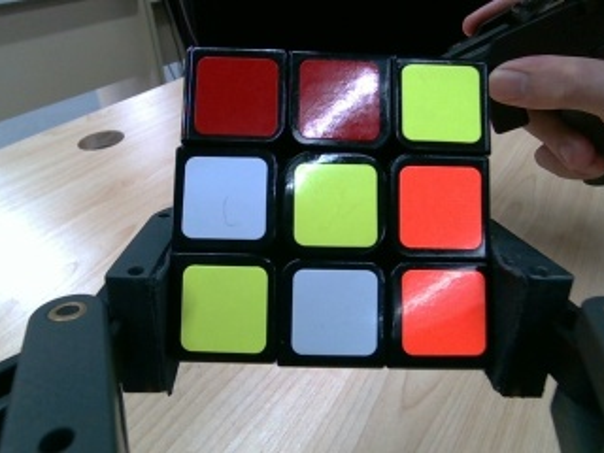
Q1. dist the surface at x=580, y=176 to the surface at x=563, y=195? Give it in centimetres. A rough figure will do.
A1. about 9 centimetres

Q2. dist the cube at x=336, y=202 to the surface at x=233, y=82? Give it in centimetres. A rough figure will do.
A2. about 3 centimetres

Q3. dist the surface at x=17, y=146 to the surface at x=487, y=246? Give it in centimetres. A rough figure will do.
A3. about 49 centimetres

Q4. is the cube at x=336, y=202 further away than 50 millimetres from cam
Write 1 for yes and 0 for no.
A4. 1

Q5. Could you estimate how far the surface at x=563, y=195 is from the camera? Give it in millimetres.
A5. about 326 millimetres

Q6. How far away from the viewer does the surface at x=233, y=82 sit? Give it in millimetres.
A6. about 80 millimetres

